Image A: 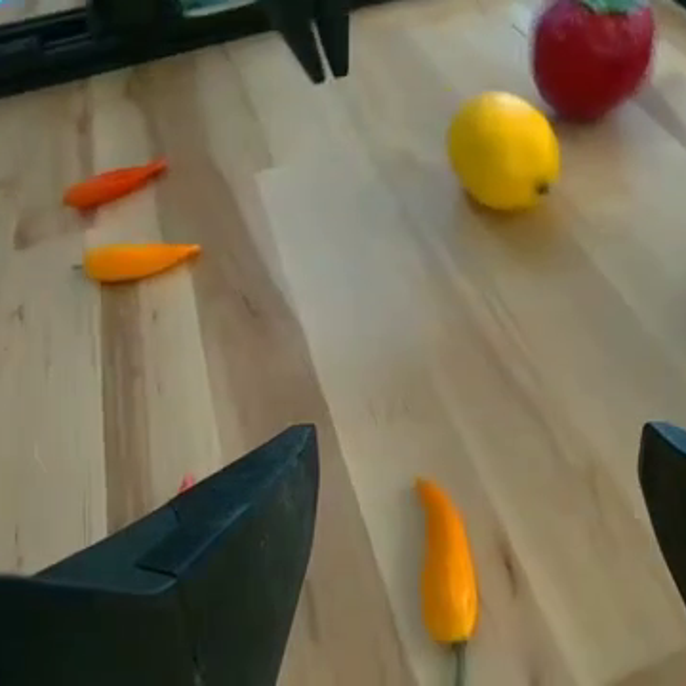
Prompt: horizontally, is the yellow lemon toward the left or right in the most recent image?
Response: right

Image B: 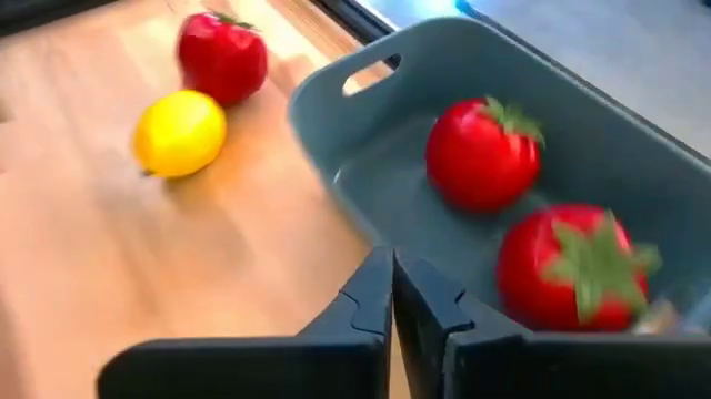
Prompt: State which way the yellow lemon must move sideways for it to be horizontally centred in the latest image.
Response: right

